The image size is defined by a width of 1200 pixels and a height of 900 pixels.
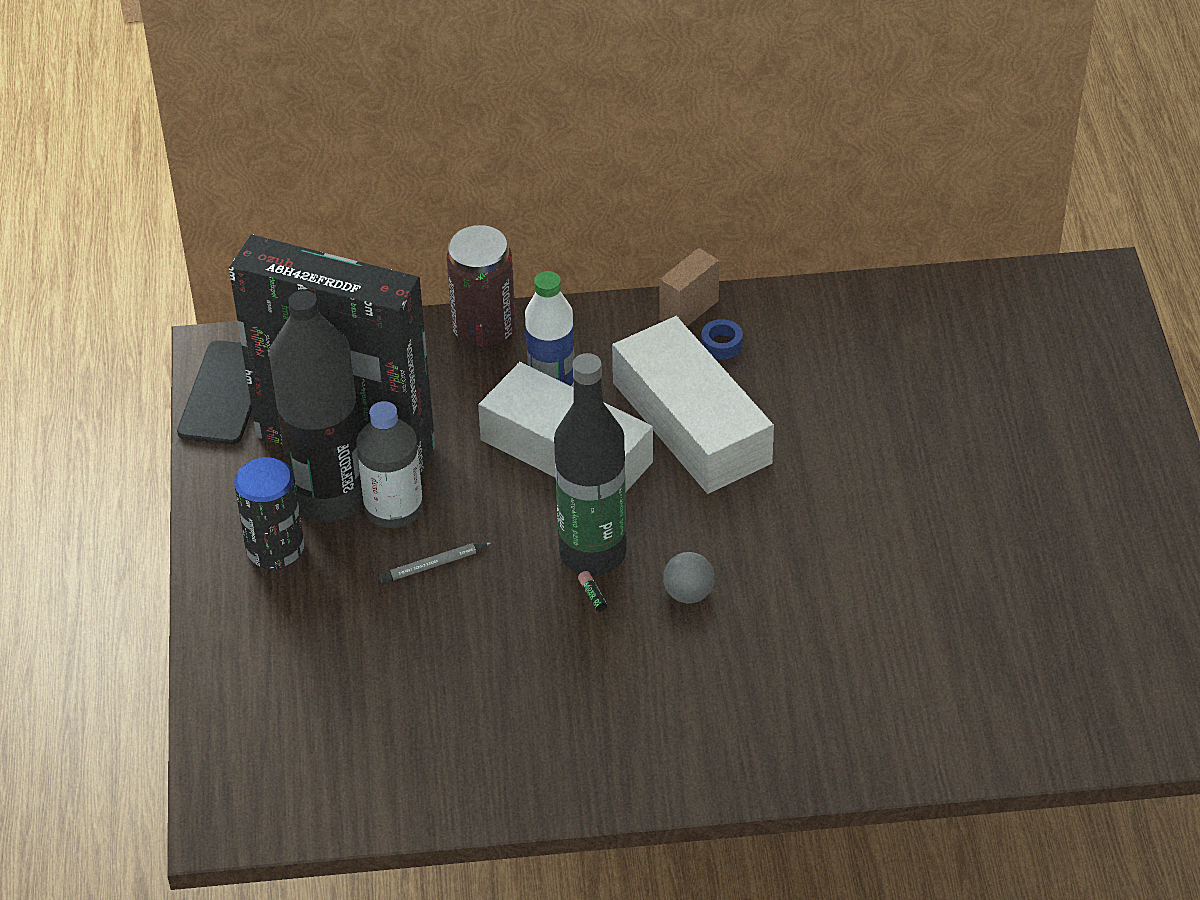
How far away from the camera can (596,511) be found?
300.8 centimetres

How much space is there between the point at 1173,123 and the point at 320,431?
2111mm

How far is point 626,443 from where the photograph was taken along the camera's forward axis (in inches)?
123.50

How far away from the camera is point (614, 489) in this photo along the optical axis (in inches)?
117.96

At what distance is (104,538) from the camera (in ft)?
13.32

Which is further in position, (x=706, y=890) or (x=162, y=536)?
(x=162, y=536)

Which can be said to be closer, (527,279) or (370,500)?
(370,500)

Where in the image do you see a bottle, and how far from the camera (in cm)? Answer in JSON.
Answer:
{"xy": [317, 411], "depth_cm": 301.3}

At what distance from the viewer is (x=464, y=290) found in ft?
10.70

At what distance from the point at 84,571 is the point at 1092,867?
1497 mm

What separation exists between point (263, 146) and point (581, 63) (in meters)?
0.43

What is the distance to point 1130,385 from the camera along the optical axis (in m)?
3.27

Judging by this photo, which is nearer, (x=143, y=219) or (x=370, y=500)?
(x=370, y=500)

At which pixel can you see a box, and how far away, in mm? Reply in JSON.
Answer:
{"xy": [692, 404], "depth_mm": 3169}

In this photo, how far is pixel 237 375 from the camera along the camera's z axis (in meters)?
3.30

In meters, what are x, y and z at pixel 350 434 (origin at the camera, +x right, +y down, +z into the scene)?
(-0.277, -0.017, 3.069)

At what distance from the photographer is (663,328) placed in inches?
128.06

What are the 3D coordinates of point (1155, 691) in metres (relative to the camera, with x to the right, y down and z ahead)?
(0.596, 0.259, 2.964)

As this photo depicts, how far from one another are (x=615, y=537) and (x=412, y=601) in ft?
0.78
